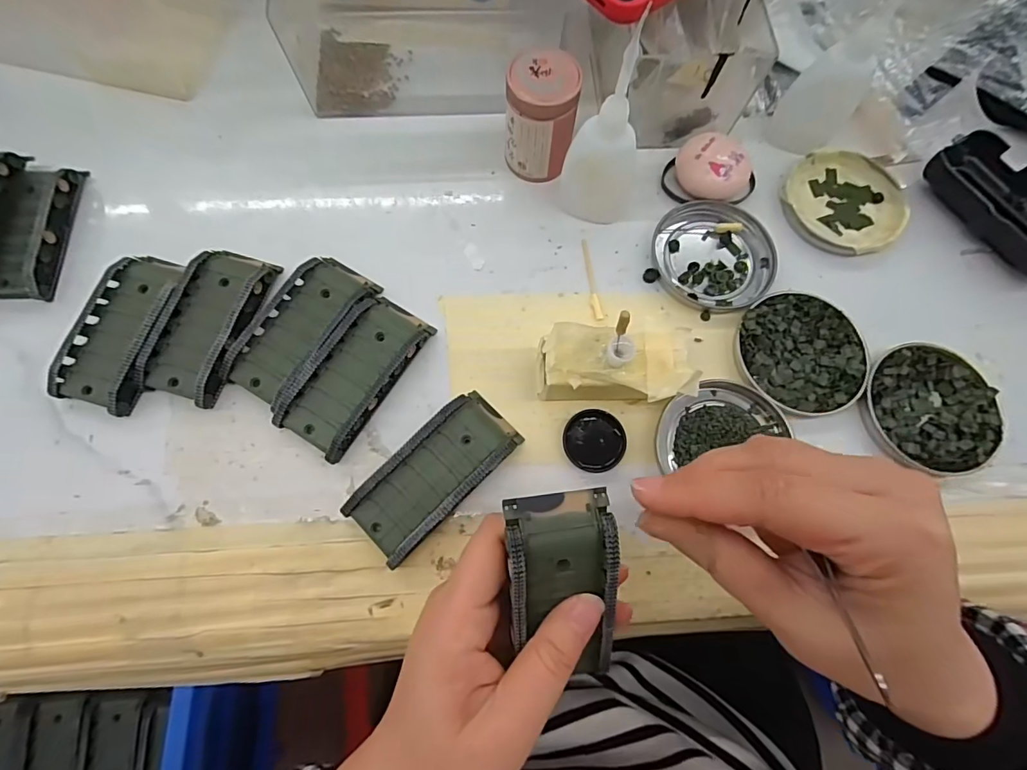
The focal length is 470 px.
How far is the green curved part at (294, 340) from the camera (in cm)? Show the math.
Edges: (349, 268), (237, 385)
Real span ~ 9.7 cm
Span in the image = sqrt((349 - 237)**2 + (385 - 268)**2) = 162 px
Depth = focal length * real span / span in the image = 470 * 9.7 / 162 = 28.1 cm
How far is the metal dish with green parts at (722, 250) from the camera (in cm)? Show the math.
Edges: (651, 255), (777, 255)
Real span ~ 8.3 cm
Span in the image = 777 - 651 = 126 px
Depth = focal length * real span / span in the image = 470 * 8.3 / 126 = 31.0 cm
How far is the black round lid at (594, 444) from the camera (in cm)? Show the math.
Edges: (562, 440), (626, 440)
Real span ~ 3.7 cm
Span in the image = 626 - 562 = 64 px
Depth = focal length * real span / span in the image = 470 * 3.7 / 64 = 27.2 cm
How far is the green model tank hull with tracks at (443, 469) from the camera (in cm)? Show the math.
Edges: (495, 410), (369, 537)
Real span ~ 10.0 cm
Span in the image = sqrt((495 - 369)**2 + (537 - 410)**2) = 179 px
Depth = focal length * real span / span in the image = 470 * 10.0 / 179 = 26.3 cm
